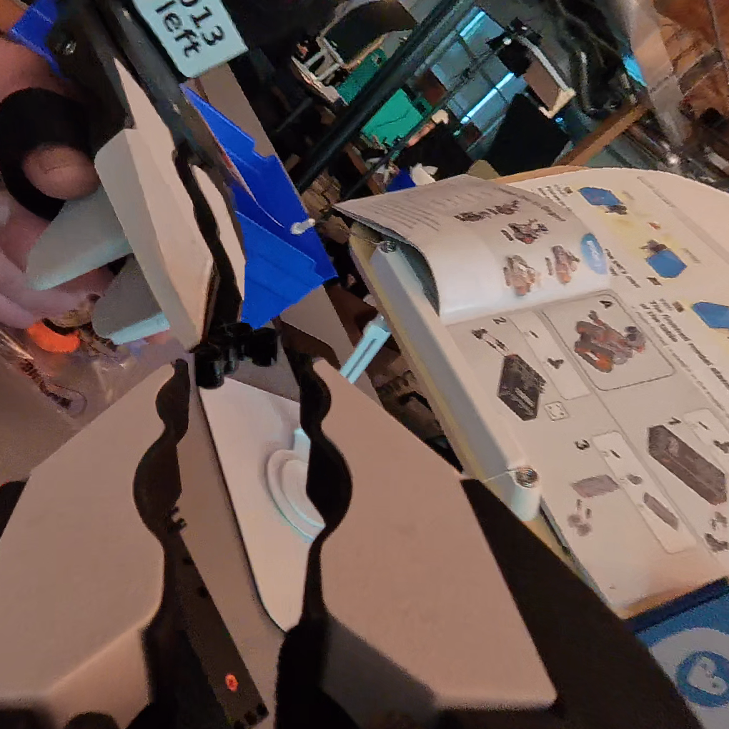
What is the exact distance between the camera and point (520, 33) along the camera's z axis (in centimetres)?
228.0

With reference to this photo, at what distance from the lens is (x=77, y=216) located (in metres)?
0.171

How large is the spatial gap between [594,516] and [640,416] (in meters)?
0.076

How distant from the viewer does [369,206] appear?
47.3 centimetres

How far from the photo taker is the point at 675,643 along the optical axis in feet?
0.905

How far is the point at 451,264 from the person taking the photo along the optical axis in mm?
394

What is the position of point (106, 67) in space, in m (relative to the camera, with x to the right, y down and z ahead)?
(-0.076, -0.086, 0.164)

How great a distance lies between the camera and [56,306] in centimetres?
21.9

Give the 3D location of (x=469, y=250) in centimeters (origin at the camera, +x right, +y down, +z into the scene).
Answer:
(6.1, -7.1, 40.3)

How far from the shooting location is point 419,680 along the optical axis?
0.064 m

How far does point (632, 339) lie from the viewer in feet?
1.334

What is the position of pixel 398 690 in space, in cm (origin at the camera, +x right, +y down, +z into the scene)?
(0.3, 3.7, 6.4)

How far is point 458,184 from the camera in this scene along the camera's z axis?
1.664ft
